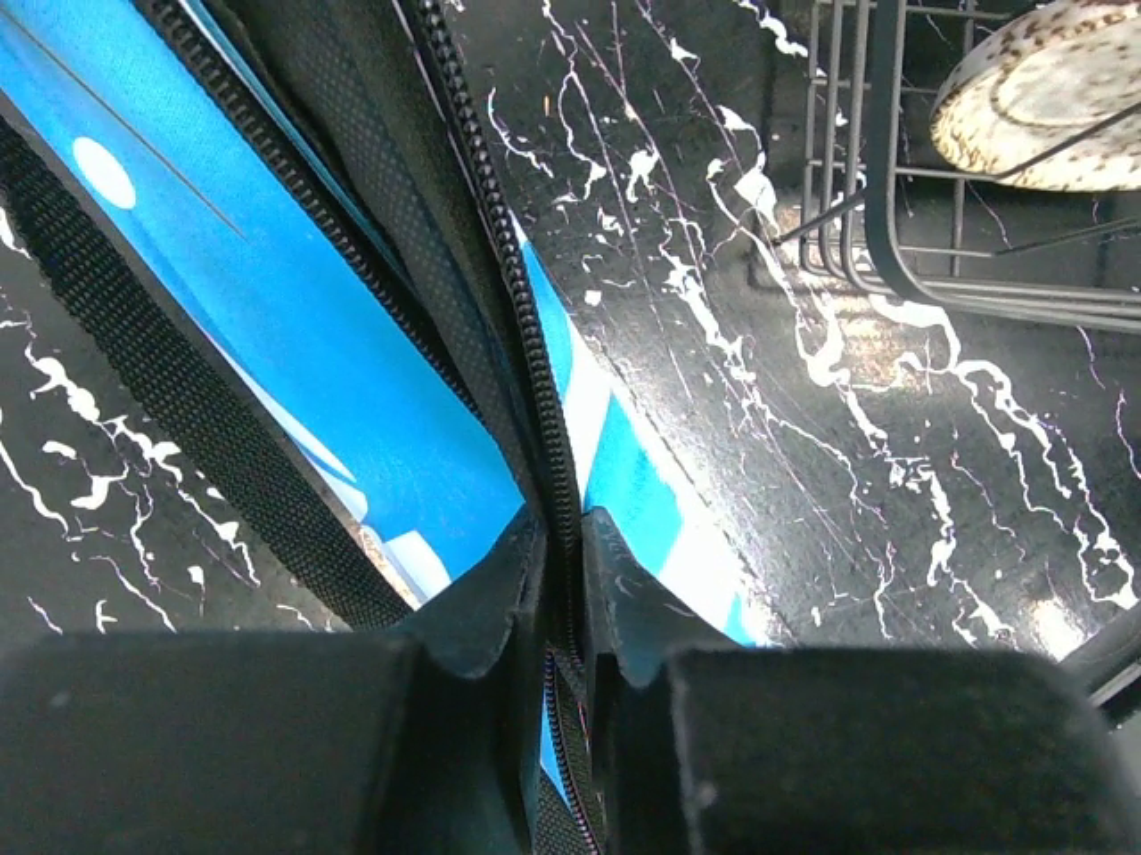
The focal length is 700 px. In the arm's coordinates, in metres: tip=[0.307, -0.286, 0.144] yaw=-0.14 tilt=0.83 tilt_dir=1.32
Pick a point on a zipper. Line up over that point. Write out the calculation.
Zipper: at (236, 93)
Where the gripper would land: (564, 524)
Gap right in the image ≈ -0.058 m
Gap up in the image ≈ 0.076 m
Image right, in the arm's axes = (cos(yaw), sin(yaw)) = (cos(-0.14), sin(-0.14)) = (0.990, -0.140)
Image up, in the arm's axes = (-sin(yaw), cos(yaw)) = (0.140, 0.990)
Move = gap right × image right + gap up × image up = -0.058 × (0.990, -0.140) + 0.076 × (0.140, 0.990) = (-0.047, 0.083) m
New position = tip + move = (0.307, -0.286) + (-0.047, 0.083) = (0.260, -0.203) m
Length of the move = √((-0.047)² + 0.083²) = 0.095 m
Lined up before moving (within 0.02 m)? 0.095 ≥ 0.02, so no
